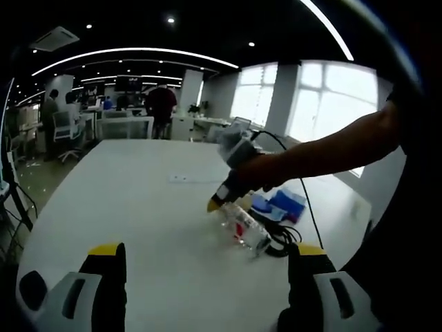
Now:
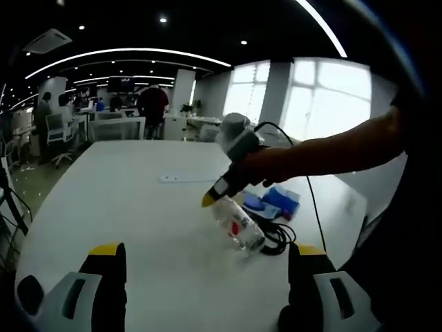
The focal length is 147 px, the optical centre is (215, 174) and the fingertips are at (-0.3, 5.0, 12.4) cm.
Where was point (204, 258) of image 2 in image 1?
[207, 258]
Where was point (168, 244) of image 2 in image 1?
[172, 243]
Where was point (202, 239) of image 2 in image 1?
[206, 240]
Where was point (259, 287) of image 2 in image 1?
[263, 287]
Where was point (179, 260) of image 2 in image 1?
[183, 259]
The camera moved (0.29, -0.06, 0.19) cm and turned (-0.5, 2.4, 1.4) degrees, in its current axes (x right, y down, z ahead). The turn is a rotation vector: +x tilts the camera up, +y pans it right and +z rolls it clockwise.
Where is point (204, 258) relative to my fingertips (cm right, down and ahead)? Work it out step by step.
In image 1: (207, 258)
Lens distortion: too large to triangulate
Depth by eye ≈ 26.4 cm
Right of the camera ≈ -2.2 cm
Down from the camera ≈ 17.0 cm
From the fingertips = (right, down, depth) - fingertips = (-2.2, 17.0, 26.4) - (-0.3, 5.0, 12.4) = (-1.9, 12.0, 14.0) cm
Between the fingers? no
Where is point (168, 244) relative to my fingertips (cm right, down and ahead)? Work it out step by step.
In image 1: (172, 243)
Lens distortion: too large to triangulate
Depth by eye ≈ 27.7 cm
Right of the camera ≈ -10.1 cm
Down from the camera ≈ 14.8 cm
From the fingertips = (right, down, depth) - fingertips = (-10.1, 14.8, 27.7) - (-0.3, 5.0, 12.4) = (-9.8, 9.8, 15.3) cm
Between the fingers? no
